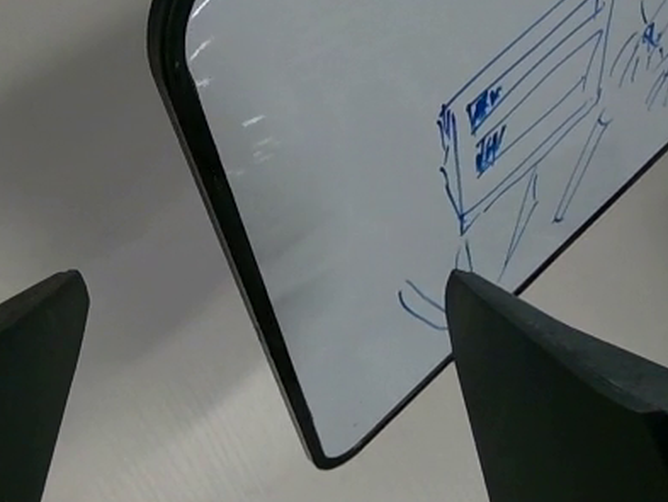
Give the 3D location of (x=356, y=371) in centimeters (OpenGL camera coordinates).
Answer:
(0.7, -4.1, -23.5)

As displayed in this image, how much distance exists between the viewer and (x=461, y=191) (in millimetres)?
223

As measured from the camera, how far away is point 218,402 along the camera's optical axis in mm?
363

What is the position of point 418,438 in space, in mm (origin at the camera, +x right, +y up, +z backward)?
(52, -116, -431)

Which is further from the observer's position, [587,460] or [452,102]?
[452,102]

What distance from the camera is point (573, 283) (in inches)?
20.24

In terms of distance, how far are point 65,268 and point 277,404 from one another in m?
0.14

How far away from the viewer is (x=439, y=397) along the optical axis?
44.1cm

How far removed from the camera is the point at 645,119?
297 millimetres

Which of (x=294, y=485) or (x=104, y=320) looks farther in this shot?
(x=294, y=485)

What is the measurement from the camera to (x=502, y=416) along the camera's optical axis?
121mm

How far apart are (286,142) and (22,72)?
0.23 metres

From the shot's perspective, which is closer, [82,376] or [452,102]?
[452,102]

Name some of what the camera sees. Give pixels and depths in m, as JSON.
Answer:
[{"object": "whiteboard", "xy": [403, 131], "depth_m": 0.186}]

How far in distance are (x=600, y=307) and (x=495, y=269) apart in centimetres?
29.5

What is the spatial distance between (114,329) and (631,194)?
42.2 centimetres

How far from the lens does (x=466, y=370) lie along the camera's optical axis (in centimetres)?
14.1

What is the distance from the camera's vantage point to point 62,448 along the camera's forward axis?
0.32m
